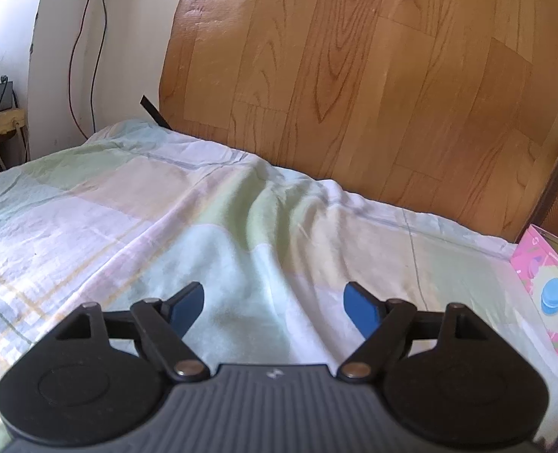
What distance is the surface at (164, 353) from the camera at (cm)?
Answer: 6.3 cm.
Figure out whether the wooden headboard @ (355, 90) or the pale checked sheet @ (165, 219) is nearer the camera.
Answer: The pale checked sheet.
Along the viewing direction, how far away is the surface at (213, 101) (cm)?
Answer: 41.3 cm.
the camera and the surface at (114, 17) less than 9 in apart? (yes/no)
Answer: No.
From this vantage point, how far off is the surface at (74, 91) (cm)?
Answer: 41.6 cm.
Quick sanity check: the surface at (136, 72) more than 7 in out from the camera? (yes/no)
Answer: Yes.
